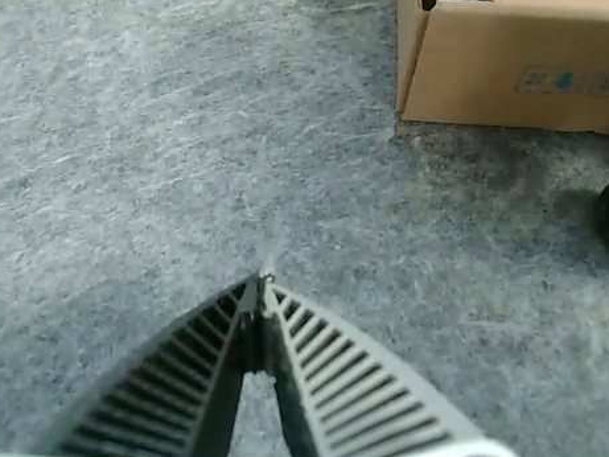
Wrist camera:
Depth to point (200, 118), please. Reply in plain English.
Point (200, 118) sits 8.4 in from the camera.

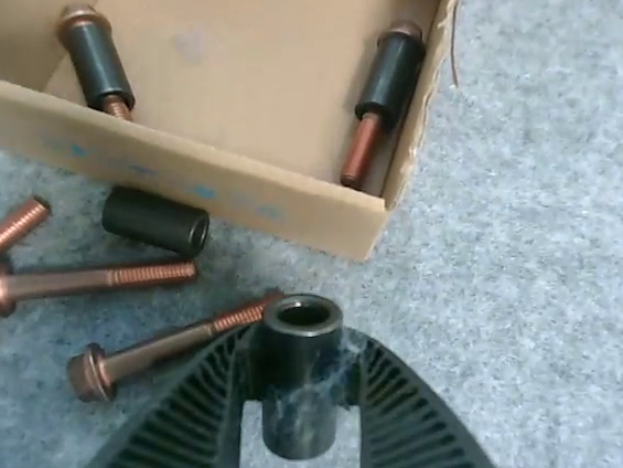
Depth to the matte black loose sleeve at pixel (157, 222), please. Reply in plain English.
The matte black loose sleeve at pixel (157, 222) sits 7.1 in from the camera.

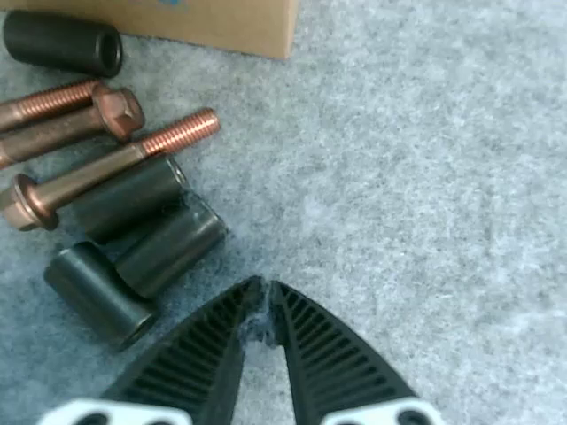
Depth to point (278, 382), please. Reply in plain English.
Point (278, 382) sits 5.2 in from the camera.

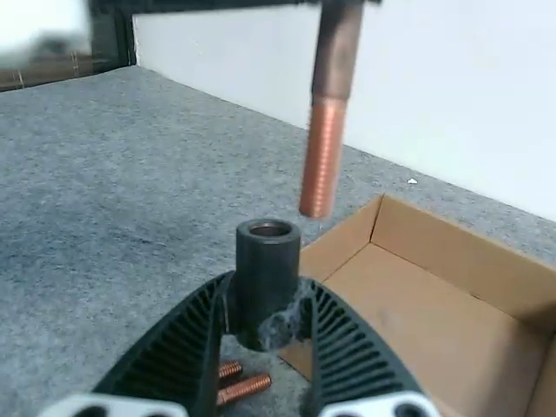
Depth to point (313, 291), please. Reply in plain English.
Point (313, 291) sits 4.5 in from the camera.

